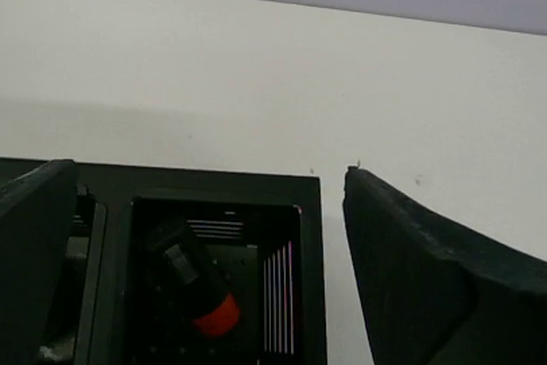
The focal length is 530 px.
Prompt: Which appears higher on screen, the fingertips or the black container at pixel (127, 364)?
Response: The fingertips

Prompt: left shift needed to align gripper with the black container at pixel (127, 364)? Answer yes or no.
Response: Yes

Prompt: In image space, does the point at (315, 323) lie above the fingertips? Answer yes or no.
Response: No

